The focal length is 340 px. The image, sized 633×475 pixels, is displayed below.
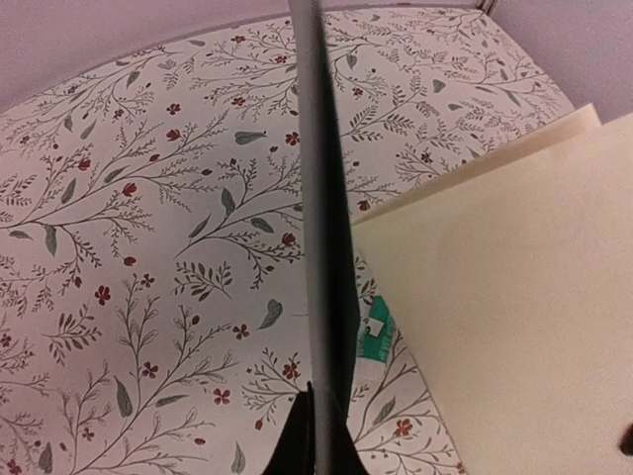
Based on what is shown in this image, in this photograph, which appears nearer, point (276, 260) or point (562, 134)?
point (562, 134)

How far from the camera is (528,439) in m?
0.093

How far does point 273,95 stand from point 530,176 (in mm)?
331

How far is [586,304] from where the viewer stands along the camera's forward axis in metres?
0.078

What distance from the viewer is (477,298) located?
0.292 feet

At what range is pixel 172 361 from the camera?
24.0cm

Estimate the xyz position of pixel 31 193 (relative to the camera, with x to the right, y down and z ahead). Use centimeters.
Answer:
(-31.3, -4.4, 28.2)

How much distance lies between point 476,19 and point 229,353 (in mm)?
673

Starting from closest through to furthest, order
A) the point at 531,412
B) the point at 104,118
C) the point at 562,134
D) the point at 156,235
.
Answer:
the point at 562,134
the point at 531,412
the point at 156,235
the point at 104,118

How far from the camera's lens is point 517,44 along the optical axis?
1.763 ft

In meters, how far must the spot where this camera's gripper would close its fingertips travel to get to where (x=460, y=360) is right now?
0.048

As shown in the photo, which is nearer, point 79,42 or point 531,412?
point 531,412

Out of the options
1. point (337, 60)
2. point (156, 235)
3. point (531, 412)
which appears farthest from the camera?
point (337, 60)

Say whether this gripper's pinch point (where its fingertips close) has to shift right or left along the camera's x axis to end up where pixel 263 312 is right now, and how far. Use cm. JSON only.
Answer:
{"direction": "left", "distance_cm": 4.1}

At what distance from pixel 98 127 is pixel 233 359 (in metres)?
0.299

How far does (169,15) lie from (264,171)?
29.2 cm

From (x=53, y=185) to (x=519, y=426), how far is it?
42.4cm

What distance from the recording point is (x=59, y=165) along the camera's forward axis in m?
0.298

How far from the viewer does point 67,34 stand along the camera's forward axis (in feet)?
1.019

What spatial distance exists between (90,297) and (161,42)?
1.180ft

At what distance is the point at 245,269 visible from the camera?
276 mm

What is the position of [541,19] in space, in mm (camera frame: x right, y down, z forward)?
(440, -413, 457)

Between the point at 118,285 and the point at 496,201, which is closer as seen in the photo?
the point at 496,201

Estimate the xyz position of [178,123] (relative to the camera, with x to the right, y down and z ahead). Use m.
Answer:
(-0.146, -0.119, 0.331)

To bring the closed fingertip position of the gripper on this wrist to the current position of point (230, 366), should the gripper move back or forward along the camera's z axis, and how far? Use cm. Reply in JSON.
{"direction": "forward", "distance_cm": 15.0}

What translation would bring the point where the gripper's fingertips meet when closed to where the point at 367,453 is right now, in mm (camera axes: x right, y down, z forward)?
(42, 122, 131)

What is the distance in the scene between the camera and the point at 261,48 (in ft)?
1.279
